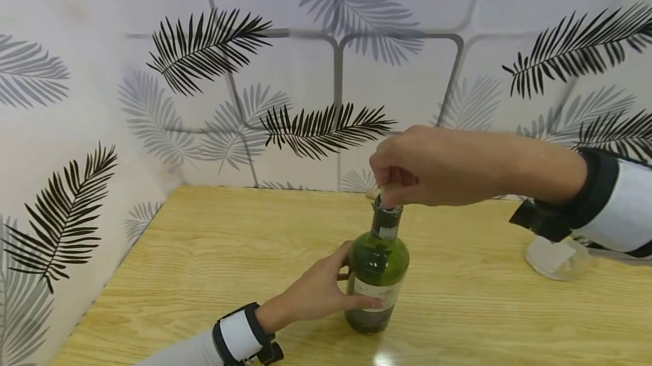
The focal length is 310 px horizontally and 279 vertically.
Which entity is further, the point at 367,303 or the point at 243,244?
the point at 243,244

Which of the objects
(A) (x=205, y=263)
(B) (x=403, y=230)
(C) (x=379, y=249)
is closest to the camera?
(C) (x=379, y=249)

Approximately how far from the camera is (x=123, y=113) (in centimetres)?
58.0

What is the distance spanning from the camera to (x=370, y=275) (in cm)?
37.2

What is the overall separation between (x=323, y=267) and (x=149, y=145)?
49.6 centimetres

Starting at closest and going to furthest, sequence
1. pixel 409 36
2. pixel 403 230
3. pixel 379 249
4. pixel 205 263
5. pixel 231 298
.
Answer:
pixel 379 249, pixel 409 36, pixel 231 298, pixel 205 263, pixel 403 230

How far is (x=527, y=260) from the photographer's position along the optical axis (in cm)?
58.5

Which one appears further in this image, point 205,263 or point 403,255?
point 205,263

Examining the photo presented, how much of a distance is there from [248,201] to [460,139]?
1.939 feet

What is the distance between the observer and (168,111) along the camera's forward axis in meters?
0.61

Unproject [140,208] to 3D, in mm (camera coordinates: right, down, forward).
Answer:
(-394, 60, 657)

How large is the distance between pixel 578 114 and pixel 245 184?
0.69m

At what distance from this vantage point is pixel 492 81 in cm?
51.0

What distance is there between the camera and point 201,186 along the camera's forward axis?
2.522ft

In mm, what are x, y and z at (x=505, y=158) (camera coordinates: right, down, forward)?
(119, -18, 205)

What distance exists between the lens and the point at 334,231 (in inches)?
25.67

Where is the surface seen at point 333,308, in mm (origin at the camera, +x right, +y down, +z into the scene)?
(10, 171, 382)

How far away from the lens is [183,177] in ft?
2.48

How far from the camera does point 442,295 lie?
0.53 m

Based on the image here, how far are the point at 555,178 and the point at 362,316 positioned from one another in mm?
338

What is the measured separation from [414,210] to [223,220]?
0.43 metres

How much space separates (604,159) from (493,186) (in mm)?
62
